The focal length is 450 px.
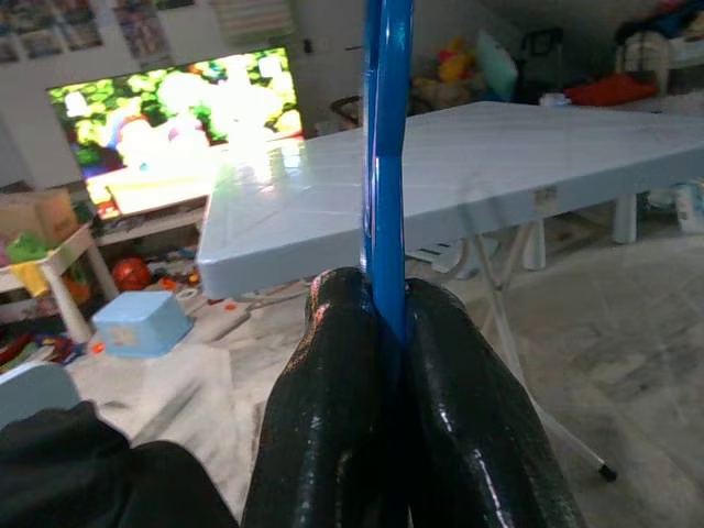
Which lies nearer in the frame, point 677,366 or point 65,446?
point 65,446

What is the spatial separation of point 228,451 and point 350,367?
1178 millimetres

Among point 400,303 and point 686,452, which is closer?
point 400,303

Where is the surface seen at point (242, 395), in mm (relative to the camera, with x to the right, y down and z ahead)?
(-327, 382, 1279)

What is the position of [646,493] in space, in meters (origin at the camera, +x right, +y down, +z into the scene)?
(0.561, 0.449, 0.866)

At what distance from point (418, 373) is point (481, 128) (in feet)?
2.84

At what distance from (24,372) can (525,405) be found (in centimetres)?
66.1

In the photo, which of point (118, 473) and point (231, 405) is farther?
point (231, 405)

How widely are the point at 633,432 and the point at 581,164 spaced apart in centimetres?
75.0

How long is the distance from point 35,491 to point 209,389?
1093 millimetres

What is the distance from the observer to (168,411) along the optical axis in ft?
4.13

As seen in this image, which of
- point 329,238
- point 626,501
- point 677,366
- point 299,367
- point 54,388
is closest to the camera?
point 299,367

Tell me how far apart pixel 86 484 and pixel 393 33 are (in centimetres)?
33.8

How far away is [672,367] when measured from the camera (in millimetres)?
1141

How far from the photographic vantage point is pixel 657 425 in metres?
0.99

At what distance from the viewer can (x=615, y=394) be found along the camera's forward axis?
1.09 meters

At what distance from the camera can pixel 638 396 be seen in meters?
1.07

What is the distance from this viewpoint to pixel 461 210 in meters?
0.48

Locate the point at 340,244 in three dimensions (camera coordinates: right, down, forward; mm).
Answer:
(-17, -18, 460)

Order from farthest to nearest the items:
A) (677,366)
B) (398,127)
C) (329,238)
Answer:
(677,366), (329,238), (398,127)

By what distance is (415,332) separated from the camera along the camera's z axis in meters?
0.07

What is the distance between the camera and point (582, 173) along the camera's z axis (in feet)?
1.68

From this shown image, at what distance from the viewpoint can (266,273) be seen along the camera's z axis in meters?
0.45
